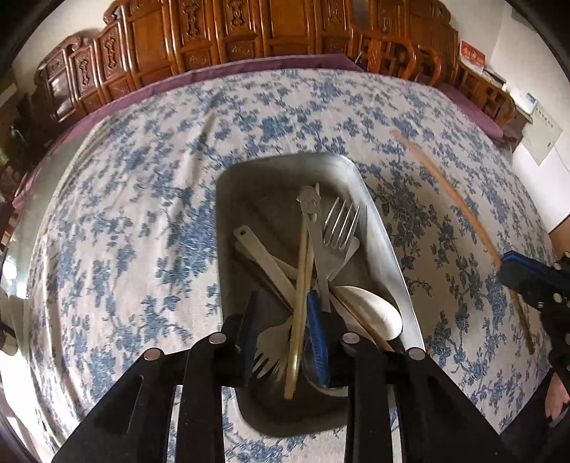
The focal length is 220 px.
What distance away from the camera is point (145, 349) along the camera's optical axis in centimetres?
15.5

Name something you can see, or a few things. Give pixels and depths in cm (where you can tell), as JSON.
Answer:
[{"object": "steel fork", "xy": [336, 256], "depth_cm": 18.2}, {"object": "pale chopstick", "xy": [299, 320], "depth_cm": 14.6}, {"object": "metal tray", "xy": [385, 228]}, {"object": "white spoon", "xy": [370, 310], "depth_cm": 14.9}, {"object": "white plastic handle", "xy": [265, 258], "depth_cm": 17.2}, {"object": "desk", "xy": [142, 213], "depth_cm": 22.4}]

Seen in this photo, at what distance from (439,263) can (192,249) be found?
0.846 feet

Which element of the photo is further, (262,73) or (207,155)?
(262,73)

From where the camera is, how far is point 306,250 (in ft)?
0.585

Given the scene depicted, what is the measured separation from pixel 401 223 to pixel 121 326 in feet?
1.032

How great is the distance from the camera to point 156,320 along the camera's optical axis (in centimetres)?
16.9

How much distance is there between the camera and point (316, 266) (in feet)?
0.555

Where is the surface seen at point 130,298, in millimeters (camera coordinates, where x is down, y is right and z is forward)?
(57, -157, 177)

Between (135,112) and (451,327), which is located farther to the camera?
(135,112)

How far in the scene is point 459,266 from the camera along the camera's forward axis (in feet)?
0.622

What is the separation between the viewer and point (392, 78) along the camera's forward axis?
443 millimetres

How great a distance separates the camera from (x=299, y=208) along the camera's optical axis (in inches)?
8.58

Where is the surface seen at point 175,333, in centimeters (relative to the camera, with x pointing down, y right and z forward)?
(8.1, -9.6, 16.4)

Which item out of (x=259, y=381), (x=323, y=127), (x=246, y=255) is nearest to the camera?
(x=259, y=381)

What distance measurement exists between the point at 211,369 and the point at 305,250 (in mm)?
128

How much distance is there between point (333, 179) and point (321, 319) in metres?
0.150

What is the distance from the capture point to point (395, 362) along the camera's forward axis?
0.064 meters
